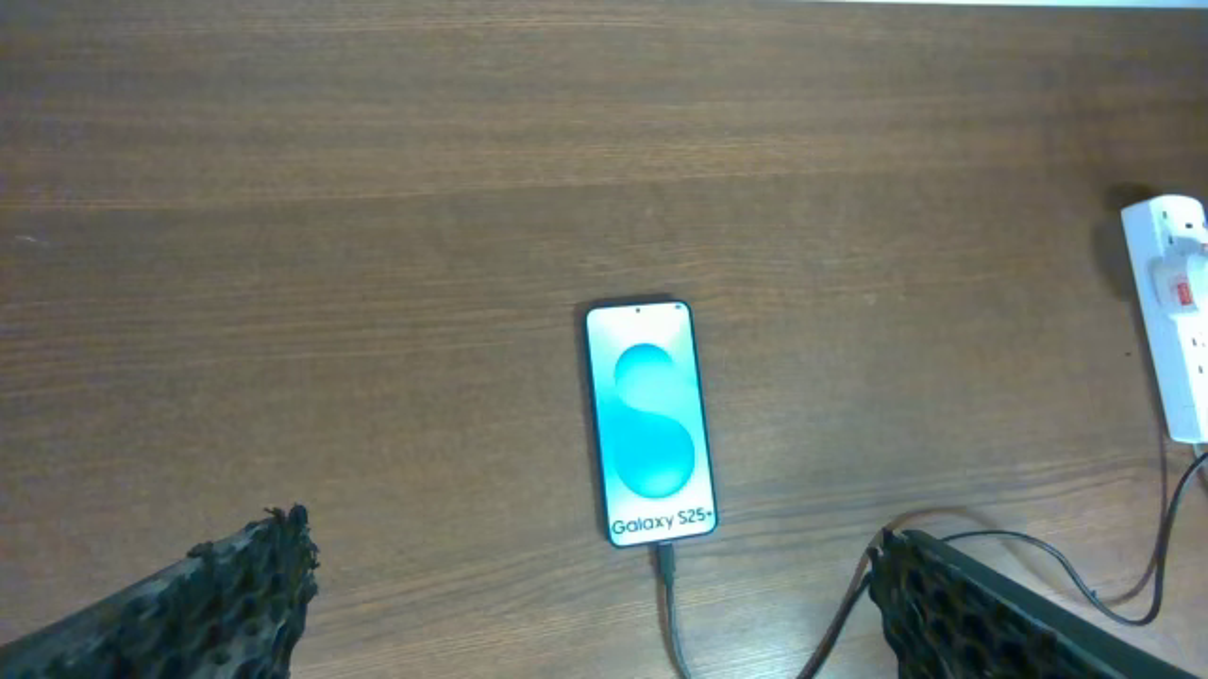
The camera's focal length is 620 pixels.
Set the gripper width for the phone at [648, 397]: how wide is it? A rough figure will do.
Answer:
3 inches
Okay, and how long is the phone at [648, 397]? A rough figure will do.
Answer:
6 inches
